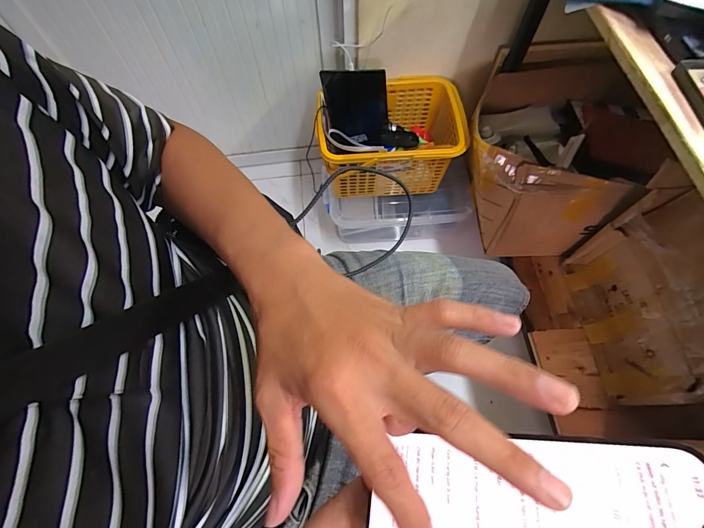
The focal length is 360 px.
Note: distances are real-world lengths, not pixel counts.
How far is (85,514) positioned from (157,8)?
931 millimetres

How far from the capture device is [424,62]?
84.3 cm

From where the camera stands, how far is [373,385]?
0.559ft

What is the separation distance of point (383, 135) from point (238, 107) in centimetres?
42.0

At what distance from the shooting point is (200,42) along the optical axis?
831 millimetres

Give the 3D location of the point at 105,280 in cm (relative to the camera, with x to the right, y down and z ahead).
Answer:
(-14.4, 1.0, 20.7)

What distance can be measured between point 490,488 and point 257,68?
1025 mm

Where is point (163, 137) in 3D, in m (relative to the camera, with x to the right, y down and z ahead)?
(-0.159, -0.106, 0.300)

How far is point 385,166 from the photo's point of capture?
2.802 ft

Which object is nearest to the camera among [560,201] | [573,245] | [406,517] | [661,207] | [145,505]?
[406,517]

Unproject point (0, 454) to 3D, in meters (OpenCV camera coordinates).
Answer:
(-0.151, 0.082, 0.152)

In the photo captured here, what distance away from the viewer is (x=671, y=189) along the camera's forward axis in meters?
0.64

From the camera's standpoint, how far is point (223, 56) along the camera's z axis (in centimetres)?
87.2

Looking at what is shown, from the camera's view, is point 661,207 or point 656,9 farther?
point 661,207

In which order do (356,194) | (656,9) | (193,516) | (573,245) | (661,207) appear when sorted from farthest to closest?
(356,194) > (573,245) > (661,207) > (656,9) > (193,516)

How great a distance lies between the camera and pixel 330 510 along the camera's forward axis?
23.2 cm

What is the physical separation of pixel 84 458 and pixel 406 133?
0.95 m

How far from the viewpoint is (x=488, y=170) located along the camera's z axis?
0.79 metres

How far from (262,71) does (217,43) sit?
0.13 meters

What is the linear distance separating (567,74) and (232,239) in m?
0.93

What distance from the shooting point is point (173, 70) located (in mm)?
867

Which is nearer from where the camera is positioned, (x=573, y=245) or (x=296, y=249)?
(x=296, y=249)
